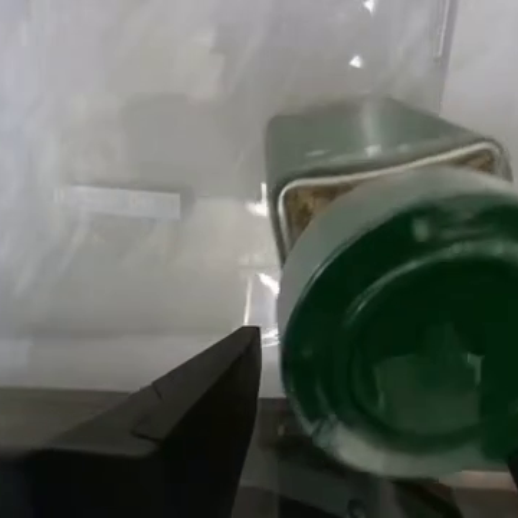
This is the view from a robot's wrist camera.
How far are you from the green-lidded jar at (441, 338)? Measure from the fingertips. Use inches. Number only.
2
